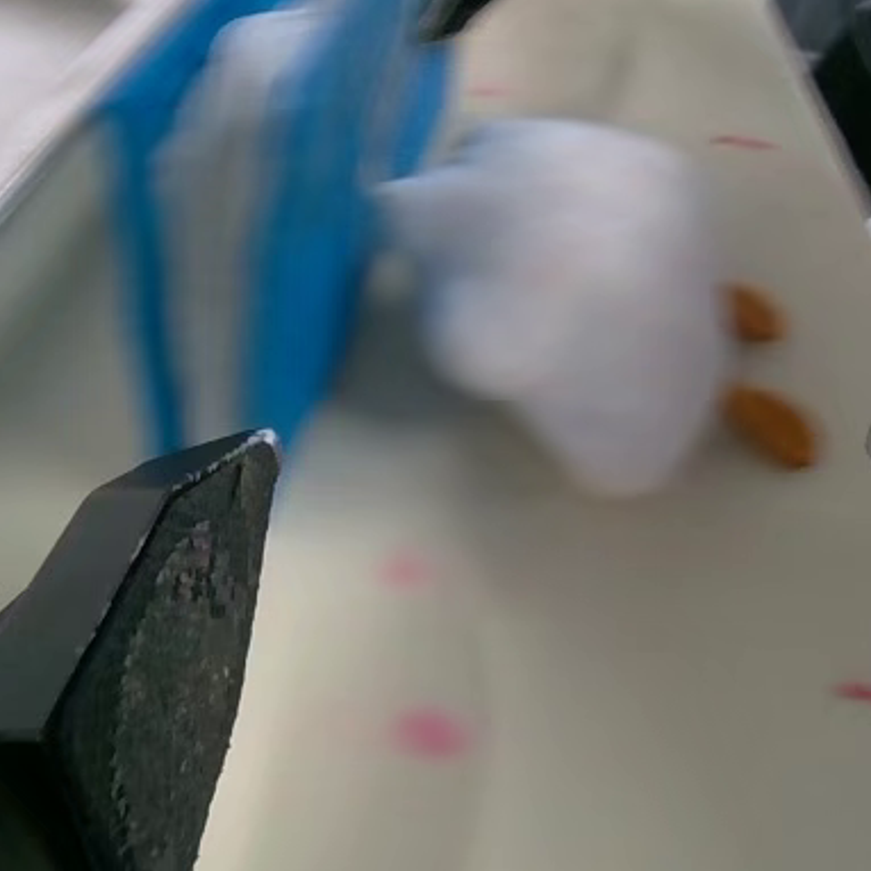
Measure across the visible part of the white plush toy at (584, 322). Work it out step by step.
Real size: about 8.3 cm
Endpoints: (521, 122), (638, 493)
Size in the image = sqrt((638 - 521)^2 + (493 - 122)^2) = 389 px
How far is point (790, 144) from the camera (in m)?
0.307
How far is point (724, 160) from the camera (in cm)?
29.2
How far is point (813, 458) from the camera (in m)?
0.198
